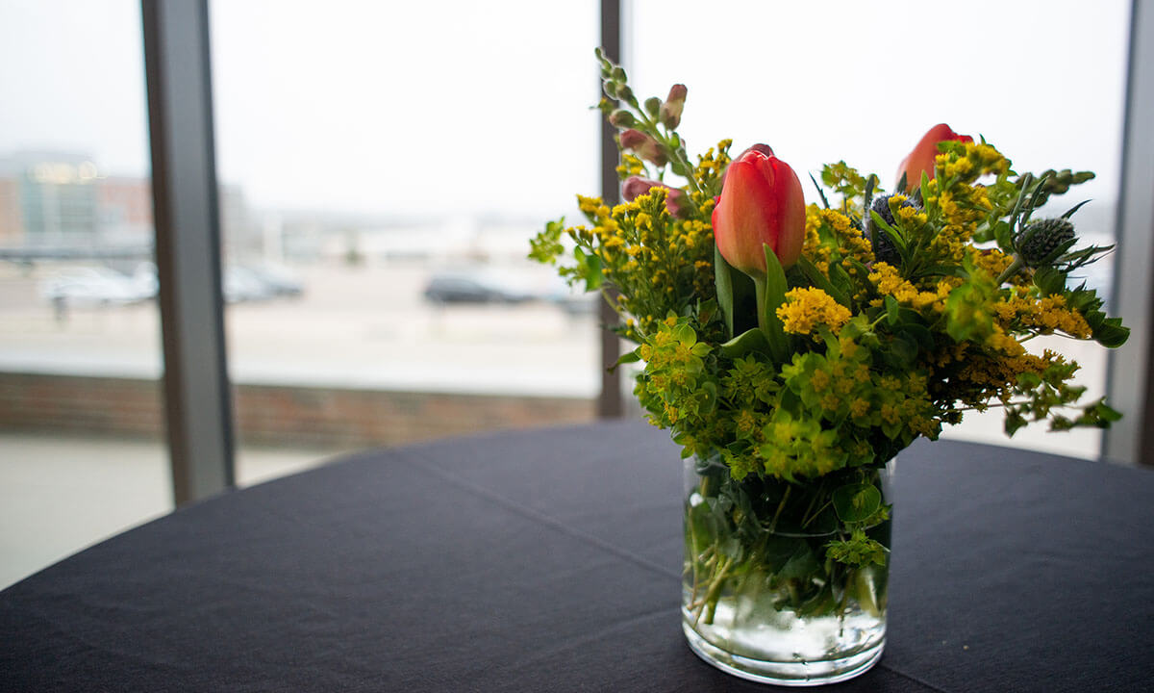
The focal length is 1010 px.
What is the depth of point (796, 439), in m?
0.433
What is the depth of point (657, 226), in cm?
49.3
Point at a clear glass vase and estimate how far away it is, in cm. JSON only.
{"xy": [786, 573], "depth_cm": 49.4}
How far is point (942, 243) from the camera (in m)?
0.459
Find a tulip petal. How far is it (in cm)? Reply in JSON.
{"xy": [744, 218], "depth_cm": 45.2}
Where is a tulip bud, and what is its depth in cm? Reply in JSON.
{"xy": [760, 212], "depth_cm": 45.1}
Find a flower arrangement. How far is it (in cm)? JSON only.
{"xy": [825, 337], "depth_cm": 43.8}
